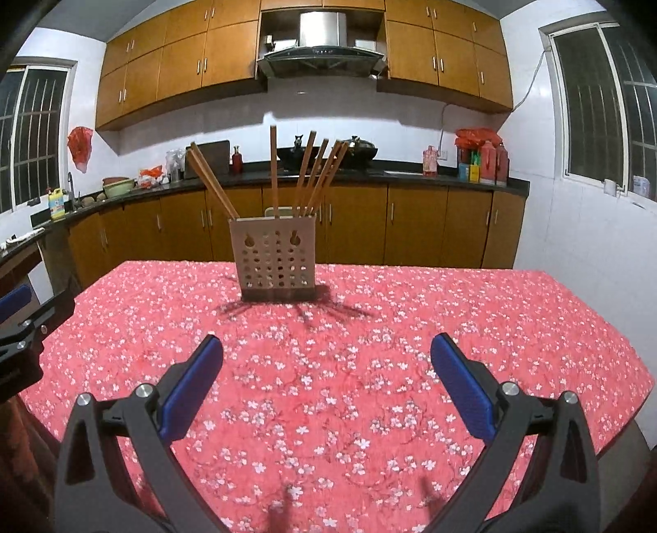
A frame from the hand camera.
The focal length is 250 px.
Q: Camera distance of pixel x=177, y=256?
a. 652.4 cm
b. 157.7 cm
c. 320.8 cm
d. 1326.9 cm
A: b. 157.7 cm
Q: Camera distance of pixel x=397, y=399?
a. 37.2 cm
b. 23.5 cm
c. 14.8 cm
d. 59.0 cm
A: b. 23.5 cm
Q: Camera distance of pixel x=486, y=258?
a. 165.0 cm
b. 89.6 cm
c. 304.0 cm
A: a. 165.0 cm
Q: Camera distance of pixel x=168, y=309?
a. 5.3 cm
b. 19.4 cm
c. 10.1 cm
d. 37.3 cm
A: d. 37.3 cm
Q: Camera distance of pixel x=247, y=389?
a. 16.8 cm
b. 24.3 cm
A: b. 24.3 cm
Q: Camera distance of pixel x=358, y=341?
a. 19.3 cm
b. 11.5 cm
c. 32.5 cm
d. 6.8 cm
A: c. 32.5 cm
